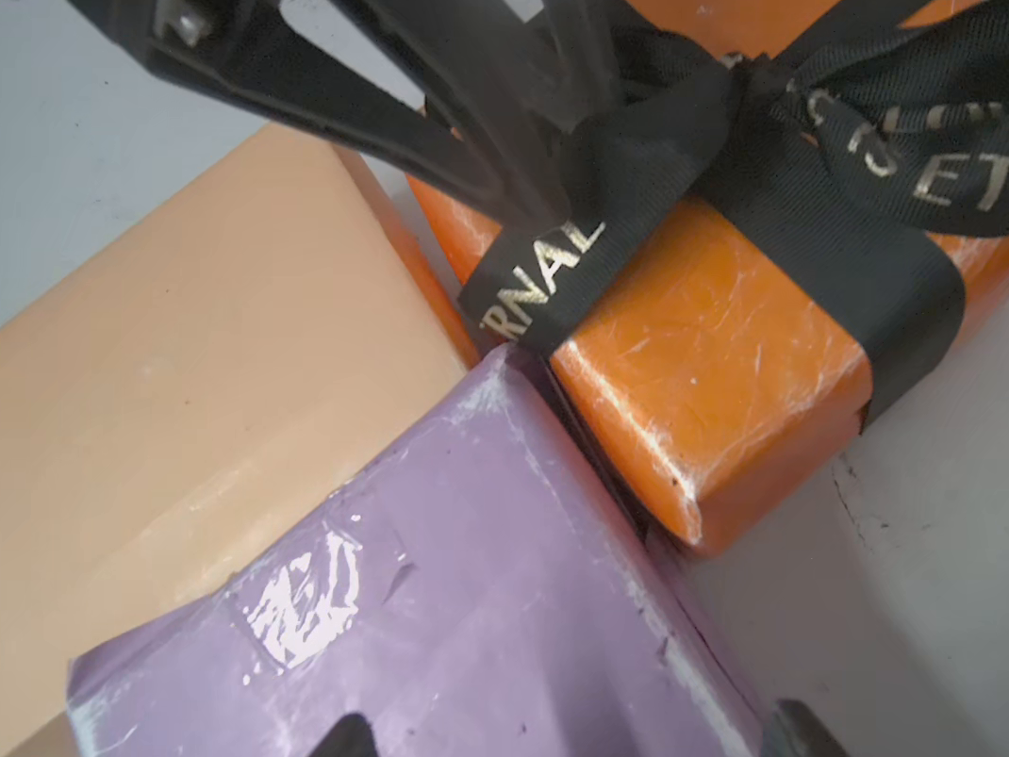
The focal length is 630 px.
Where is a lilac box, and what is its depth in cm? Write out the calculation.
Pixel: (468, 606)
Opposite edges: (120, 637), (703, 637)
Size in pixels = 703 − 120 = 583 px
Real size ≈ 14.4 cm
Depth = focal length × real size ÷ size in pixels = 630 × 14.4 ÷ 583 = 15.6 cm
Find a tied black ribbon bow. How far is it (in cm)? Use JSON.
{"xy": [965, 127], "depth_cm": 14.0}
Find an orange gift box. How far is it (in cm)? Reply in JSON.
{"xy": [719, 382], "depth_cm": 14.8}
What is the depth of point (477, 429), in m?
0.16
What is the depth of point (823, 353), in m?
0.14
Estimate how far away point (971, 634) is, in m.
0.18
